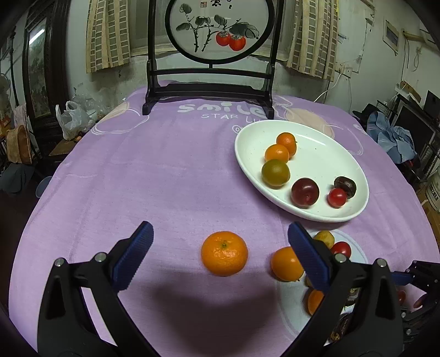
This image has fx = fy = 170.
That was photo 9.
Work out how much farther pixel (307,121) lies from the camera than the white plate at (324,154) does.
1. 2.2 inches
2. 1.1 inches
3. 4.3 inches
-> 3. 4.3 inches
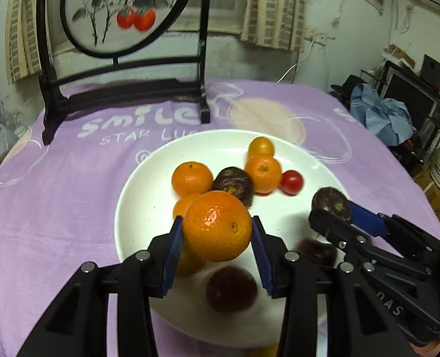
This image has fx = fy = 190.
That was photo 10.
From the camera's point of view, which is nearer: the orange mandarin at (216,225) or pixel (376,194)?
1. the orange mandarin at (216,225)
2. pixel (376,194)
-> 1. the orange mandarin at (216,225)
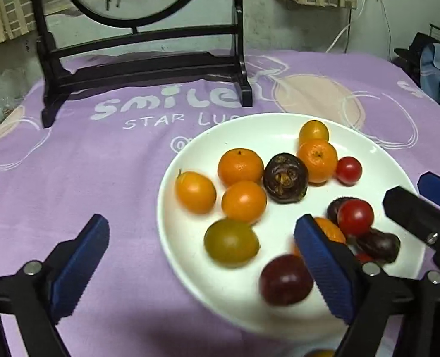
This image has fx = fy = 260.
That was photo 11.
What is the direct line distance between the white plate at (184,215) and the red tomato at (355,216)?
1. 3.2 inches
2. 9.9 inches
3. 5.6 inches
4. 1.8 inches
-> 3. 5.6 inches
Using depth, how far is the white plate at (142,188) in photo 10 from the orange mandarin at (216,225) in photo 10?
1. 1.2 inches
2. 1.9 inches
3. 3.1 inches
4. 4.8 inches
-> 4. 4.8 inches
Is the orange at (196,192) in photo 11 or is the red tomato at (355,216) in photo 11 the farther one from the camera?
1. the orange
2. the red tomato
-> 1. the orange
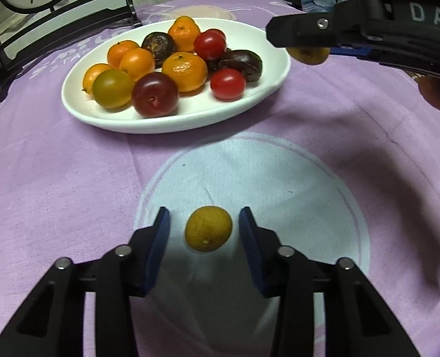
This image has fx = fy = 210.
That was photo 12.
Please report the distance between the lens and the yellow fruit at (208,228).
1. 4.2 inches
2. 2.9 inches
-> 1. 4.2 inches
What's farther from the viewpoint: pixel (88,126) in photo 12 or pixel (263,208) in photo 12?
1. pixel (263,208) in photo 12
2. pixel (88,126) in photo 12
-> 2. pixel (88,126) in photo 12
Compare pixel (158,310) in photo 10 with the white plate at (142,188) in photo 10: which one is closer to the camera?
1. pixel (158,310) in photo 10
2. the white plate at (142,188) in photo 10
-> 1. pixel (158,310) in photo 10
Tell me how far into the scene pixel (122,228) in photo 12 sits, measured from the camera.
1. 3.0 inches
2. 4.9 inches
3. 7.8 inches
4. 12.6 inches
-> 2. 4.9 inches
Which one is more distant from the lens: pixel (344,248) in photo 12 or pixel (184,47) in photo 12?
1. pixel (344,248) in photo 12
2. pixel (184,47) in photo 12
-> 2. pixel (184,47) in photo 12
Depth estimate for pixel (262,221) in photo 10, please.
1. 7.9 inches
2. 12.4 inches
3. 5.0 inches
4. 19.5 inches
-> 1. 7.9 inches
